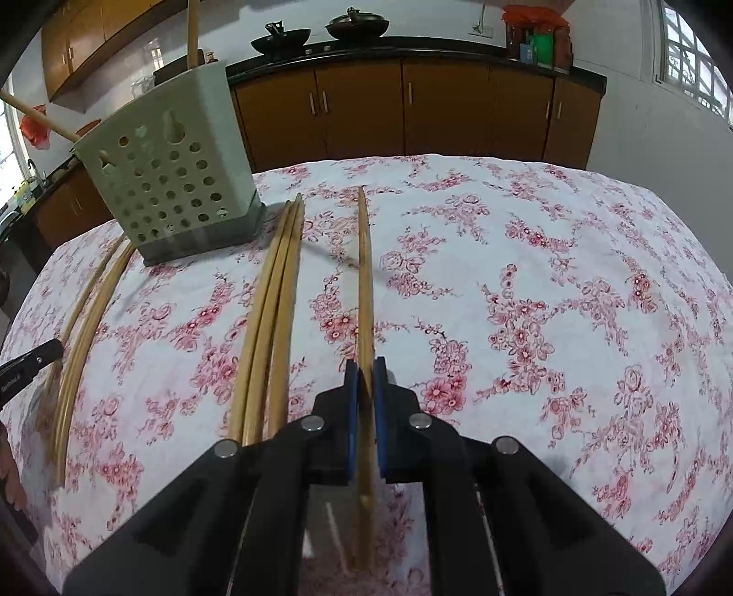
closer: the spot at pixel (191, 256) or the spot at pixel (216, 340): The spot at pixel (216, 340)
the spot at pixel (130, 354) depth: 14 cm
greater camera distance (the spot at pixel (301, 344), the spot at pixel (395, 507)): The spot at pixel (301, 344)
the spot at pixel (333, 244) depth: 20 cm
